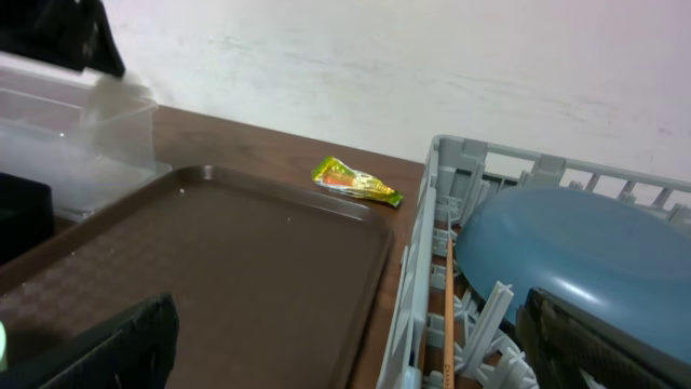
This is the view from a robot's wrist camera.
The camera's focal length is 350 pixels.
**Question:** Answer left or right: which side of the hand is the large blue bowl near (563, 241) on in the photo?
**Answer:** right

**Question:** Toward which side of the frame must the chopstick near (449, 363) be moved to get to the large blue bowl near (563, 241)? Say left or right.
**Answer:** right

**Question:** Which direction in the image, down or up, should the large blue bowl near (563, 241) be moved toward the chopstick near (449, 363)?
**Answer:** down

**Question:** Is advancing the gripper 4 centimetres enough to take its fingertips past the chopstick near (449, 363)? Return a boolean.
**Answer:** false

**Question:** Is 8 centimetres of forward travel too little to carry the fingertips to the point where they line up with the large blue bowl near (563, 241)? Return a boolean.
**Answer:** true

